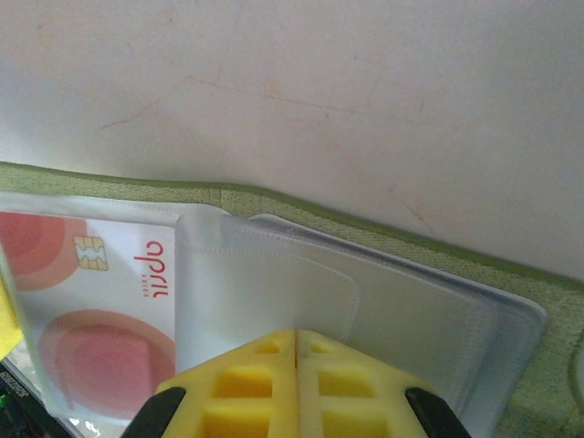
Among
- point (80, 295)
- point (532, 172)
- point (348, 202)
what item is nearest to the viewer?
point (532, 172)

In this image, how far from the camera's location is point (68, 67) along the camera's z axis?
12.8 centimetres

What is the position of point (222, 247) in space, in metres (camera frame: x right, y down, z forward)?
(-0.019, 0.008, 0.099)

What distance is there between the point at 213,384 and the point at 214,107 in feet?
0.23

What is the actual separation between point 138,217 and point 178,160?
2.4cm

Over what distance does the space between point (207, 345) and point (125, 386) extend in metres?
0.04

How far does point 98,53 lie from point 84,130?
32 millimetres

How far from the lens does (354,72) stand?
0.07 m

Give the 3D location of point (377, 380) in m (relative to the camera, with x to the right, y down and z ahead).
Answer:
(0.016, 0.031, 0.067)

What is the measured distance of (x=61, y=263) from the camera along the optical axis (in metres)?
0.11

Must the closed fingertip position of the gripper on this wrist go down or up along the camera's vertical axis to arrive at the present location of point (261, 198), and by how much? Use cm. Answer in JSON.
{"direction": "up", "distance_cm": 3.9}

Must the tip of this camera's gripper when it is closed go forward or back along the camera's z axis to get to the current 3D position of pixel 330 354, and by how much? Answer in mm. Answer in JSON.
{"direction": "back", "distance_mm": 18}

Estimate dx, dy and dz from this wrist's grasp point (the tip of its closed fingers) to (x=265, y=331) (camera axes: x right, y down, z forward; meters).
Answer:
(-0.009, -0.001, 0.009)

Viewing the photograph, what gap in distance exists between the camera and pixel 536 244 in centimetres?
6.6

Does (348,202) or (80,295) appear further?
(80,295)

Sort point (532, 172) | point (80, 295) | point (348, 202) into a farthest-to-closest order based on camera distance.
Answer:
point (80, 295) > point (348, 202) > point (532, 172)

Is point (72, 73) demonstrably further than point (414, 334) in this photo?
Yes

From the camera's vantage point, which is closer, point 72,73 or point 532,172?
point 532,172

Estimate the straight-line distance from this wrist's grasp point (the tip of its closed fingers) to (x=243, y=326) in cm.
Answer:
1.9

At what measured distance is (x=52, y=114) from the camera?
5.73 inches

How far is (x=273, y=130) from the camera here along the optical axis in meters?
0.09

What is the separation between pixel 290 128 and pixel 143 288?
0.210 feet

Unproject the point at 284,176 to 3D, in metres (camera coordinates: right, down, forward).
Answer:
(-0.002, -0.011, 0.092)

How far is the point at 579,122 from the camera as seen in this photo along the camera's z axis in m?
0.06

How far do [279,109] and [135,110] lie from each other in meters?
0.06

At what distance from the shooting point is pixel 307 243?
0.09 meters

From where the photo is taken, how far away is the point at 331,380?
7.3 cm
